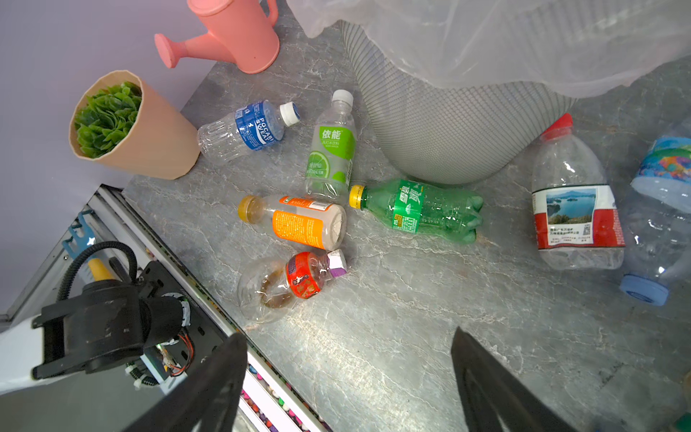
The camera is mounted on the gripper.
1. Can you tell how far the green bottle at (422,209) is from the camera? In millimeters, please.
about 284 mm
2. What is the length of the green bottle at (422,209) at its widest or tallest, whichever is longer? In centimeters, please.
about 15.8 cm
